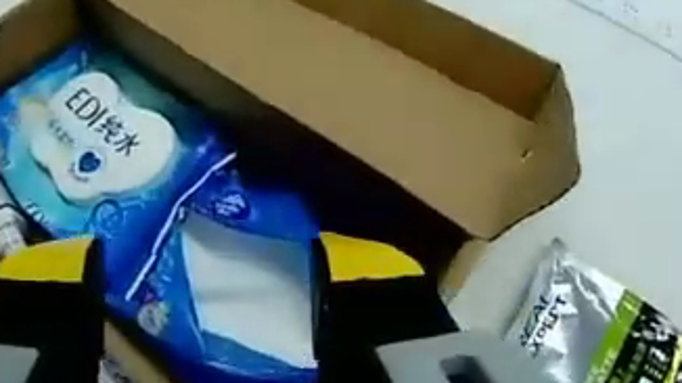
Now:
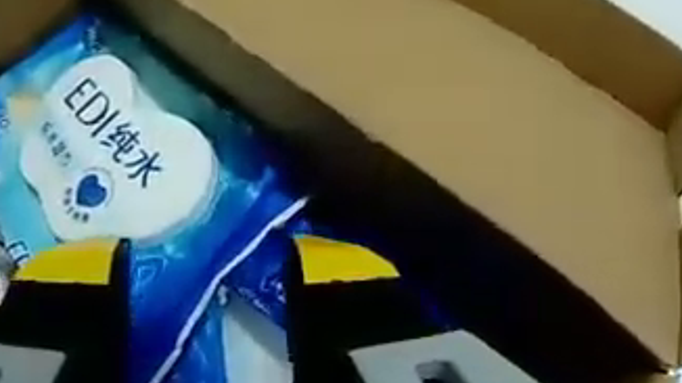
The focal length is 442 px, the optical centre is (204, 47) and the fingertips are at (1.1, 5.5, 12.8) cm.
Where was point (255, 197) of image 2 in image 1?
[201, 154]
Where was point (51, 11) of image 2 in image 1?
[53, 39]
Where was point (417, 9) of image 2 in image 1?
[321, 36]
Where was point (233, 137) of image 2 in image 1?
[188, 119]
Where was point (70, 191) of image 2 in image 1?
[73, 163]
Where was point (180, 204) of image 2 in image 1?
[153, 166]
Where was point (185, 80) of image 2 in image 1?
[154, 85]
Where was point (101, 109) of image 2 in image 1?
[94, 108]
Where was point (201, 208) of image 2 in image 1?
[167, 168]
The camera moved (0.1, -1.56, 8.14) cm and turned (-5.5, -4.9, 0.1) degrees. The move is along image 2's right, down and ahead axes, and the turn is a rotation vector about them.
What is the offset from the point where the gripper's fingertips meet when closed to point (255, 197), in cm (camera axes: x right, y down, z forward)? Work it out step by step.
In image 1: (201, 154)
Lens distortion: small
Without the rotation = (201, 154) rotated by (5.5, 4.9, -0.1) degrees = (239, 110)
Shift in y = 110 − 197 = -87 px
Pixels from centre = 110 − 47 = 63 px
Depth = (focal length × move down − pixels from centre × move ahead) ÷ shift = (442 × (-1.56) − 63 × 8.14) ÷ (-87) = (-689.52 − 512.82) ÷ (-87) = -1202.34 ÷ (-87) = 13.8 cm
Right of the camera ≈ 1.7 cm
Down from the camera ≈ 4.9 cm
From the fingertips = (right, down, depth) − fingertips = (1.7, 4.9, 13.8) − (1.1, 5.5, 12.8) = (0.6, -0.6, 1.0) cm
Would closing now pinch that exact spot? maybe
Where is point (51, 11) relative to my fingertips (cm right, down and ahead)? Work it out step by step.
In image 1: (53, 39)
Lens distortion: small
Without the rotation = (53, 39) rotated by (5.5, 4.9, -0.1) degrees = (93, -3)
Shift in x = 93 − 51 = 42 px
Pixels from centre = 93 − 204 = -111 px
Depth = (focal length × move right − pixels from centre × move ahead) ÷ shift = (442 × 0.1 − (-111) × 8.14) ÷ 42 = (44.2 − (-903.54)) ÷ 42 = 947.74 ÷ 42 = 22.6 cm
Right of the camera ≈ -8.2 cm
Down from the camera ≈ -1.9 cm
From the fingertips = (right, down, depth) − fingertips = (-8.2, -1.9, 22.6) − (1.1, 5.5, 12.8) = (-9.3, -7.4, 9.8) cm
Would closing now pinch that exact spot? no
